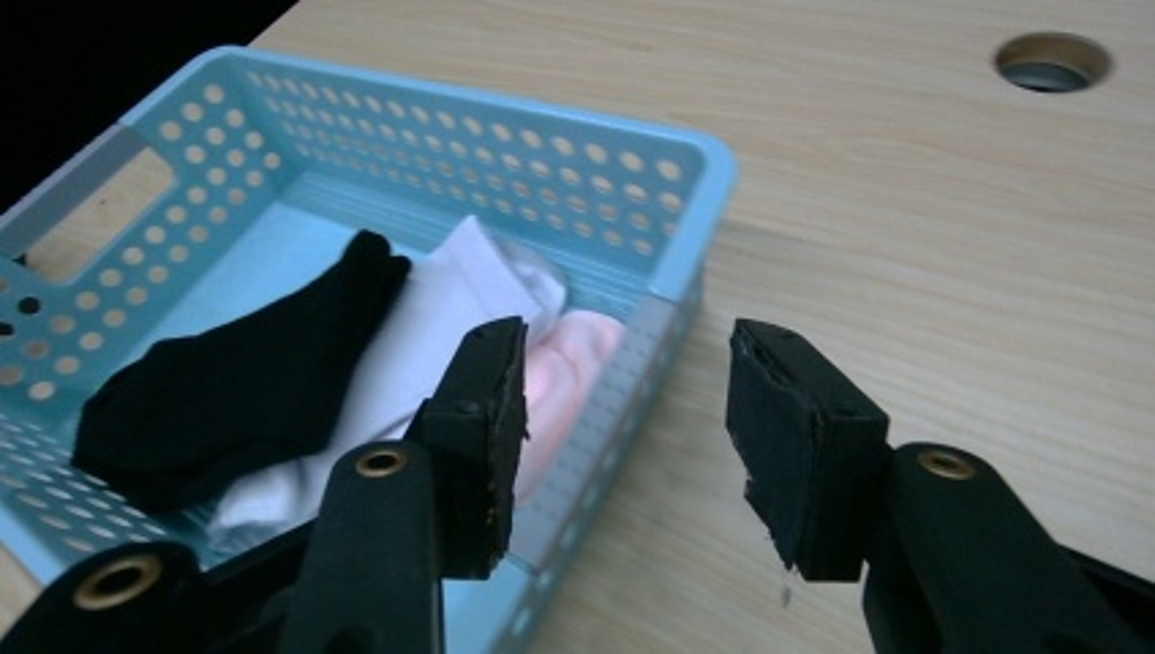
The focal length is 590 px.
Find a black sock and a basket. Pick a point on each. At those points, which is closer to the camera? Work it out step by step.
Black sock: pixel (219, 407), depth ≈ 25.2 cm
Basket: pixel (311, 148), depth ≈ 34.0 cm
Depths: 25.2 < 34.0
Answer: black sock
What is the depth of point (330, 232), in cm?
33.4
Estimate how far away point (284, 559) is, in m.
0.065
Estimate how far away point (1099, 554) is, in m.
0.184
